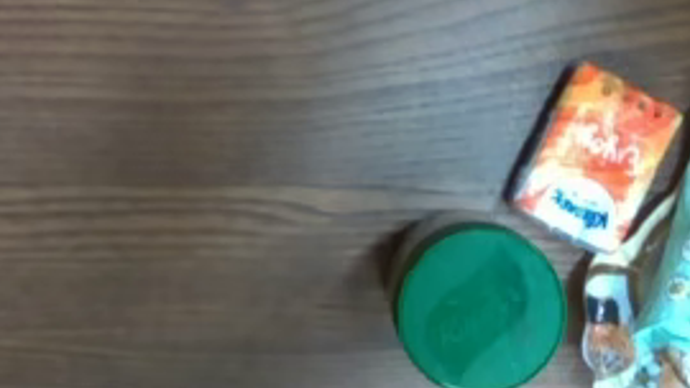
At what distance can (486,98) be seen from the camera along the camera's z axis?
1.289ft

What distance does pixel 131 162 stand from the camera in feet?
1.310

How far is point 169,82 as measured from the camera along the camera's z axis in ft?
1.302

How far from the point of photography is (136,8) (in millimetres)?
395

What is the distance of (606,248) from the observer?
36.5 cm

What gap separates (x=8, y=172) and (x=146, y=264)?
0.074 meters

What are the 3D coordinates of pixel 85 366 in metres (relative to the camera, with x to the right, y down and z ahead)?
(-0.118, 0.080, 0.404)

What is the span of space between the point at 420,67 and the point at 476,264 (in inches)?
4.68

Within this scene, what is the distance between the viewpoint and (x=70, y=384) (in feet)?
1.328

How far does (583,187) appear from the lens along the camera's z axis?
365 millimetres

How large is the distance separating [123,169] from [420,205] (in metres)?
0.137

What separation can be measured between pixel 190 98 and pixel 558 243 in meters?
0.187

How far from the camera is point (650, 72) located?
0.390 meters

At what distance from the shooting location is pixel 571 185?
366 mm

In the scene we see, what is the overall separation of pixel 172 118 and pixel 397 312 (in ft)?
0.487

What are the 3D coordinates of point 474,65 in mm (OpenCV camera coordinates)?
(62, -62, 392)

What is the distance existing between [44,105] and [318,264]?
0.143 metres

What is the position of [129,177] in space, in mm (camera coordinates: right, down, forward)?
(-97, -8, 399)
